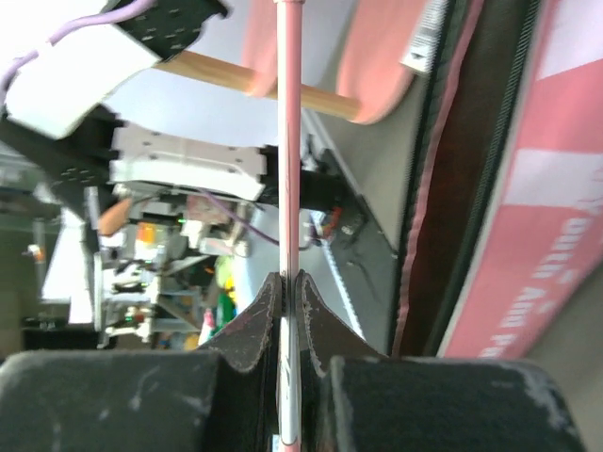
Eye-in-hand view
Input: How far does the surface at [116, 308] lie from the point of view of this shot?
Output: 133.3 in
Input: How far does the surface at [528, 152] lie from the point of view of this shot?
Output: 7.0 in
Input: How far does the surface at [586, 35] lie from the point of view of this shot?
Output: 6.0 in
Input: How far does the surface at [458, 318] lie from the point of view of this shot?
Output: 9.1 in
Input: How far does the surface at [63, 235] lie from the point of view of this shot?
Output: 141.9 in
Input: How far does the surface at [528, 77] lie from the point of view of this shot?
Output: 6.6 in
